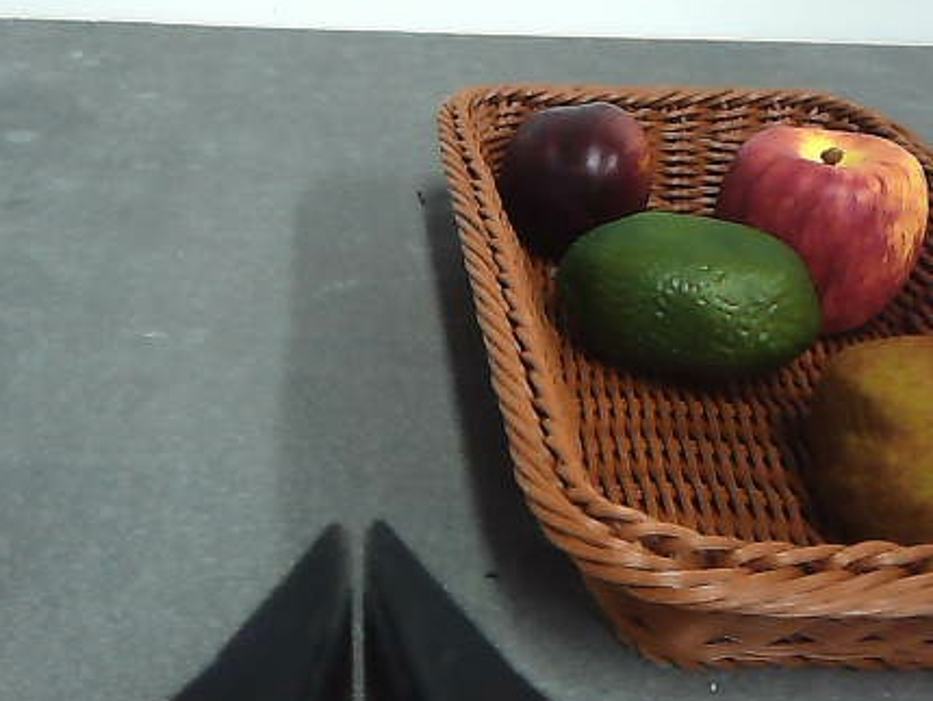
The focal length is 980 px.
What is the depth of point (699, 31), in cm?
72.2
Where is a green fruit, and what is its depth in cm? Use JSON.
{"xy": [688, 294], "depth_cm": 31.0}
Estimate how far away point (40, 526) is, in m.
0.28
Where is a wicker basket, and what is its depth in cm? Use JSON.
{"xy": [669, 554], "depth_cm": 20.5}
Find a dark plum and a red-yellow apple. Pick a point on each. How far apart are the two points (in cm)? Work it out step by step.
Dark plum: pixel (576, 170), depth ≈ 37.8 cm
Red-yellow apple: pixel (821, 218), depth ≈ 33.4 cm
Offset across the image ≈ 7.6 cm
Depth offset = 37.8 − 33.4 = 4.4 cm
Total distance = √(offset across the image² + depth offset²) = √(7.6² + 4.4²) = 8.8 cm
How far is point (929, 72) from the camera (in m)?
0.68
